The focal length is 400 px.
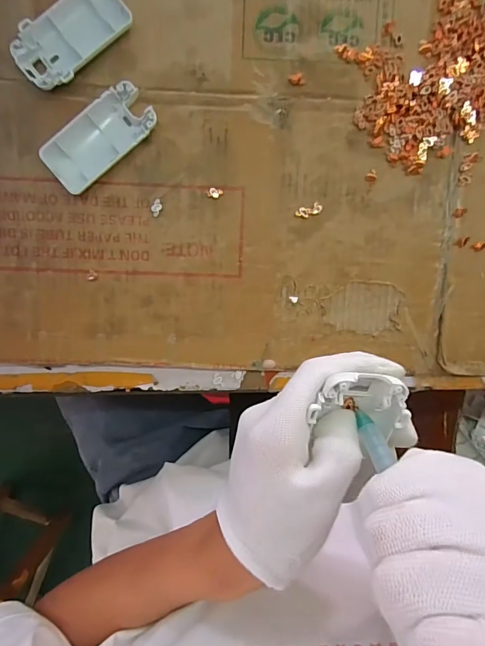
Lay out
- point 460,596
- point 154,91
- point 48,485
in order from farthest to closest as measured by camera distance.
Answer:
point 48,485, point 154,91, point 460,596

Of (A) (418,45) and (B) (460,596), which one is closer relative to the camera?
(B) (460,596)

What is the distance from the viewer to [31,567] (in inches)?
33.06

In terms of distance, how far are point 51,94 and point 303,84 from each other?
21.0 cm

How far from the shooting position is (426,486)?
0.165 metres

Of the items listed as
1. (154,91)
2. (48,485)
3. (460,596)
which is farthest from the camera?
(48,485)

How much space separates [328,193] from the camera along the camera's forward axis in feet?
1.182

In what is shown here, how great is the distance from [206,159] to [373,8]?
0.185 meters

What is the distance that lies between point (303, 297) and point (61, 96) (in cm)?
26.5

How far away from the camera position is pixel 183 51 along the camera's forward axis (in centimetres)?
34.5

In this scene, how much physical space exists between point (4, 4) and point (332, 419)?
1.328 feet

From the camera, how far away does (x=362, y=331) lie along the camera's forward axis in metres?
0.371

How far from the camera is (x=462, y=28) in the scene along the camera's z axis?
355mm

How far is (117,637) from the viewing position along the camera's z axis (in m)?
0.256

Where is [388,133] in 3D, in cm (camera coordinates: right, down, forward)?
(12.3, -16.0, 35.7)

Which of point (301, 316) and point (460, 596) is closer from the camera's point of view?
point (460, 596)

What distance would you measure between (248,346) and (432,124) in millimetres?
245

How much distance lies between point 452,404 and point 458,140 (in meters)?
0.342

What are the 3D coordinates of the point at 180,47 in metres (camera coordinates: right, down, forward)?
(-0.053, -0.229, 0.344)

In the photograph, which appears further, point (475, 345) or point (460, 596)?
point (475, 345)

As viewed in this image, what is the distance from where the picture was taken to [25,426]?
1049 mm

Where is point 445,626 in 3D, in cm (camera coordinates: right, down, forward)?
(6.7, 10.0, 13.3)

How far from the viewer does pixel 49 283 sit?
0.348m
